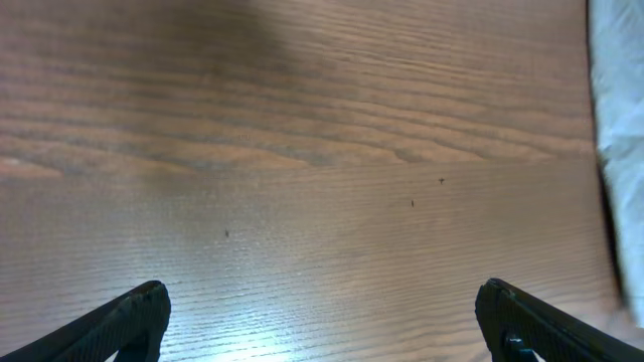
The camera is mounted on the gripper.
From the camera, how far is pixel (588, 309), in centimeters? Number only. 37.5
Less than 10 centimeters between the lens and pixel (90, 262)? no
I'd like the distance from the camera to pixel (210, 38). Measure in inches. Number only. 9.2
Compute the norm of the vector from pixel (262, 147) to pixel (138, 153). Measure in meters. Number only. 0.083
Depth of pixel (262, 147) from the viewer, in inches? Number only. 9.7
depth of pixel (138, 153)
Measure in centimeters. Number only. 21.6
